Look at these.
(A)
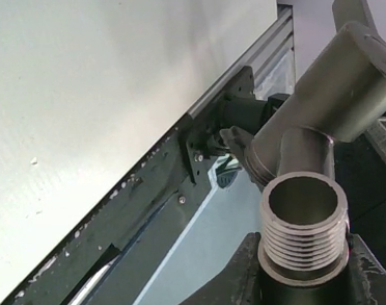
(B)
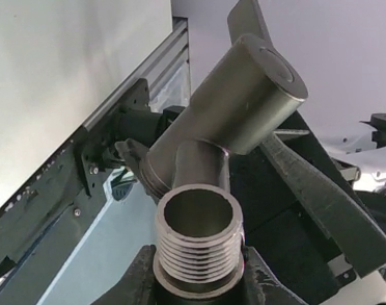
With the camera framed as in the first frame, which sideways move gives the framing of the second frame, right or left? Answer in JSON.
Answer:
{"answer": "right"}
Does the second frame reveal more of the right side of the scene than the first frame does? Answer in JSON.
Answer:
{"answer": "yes"}
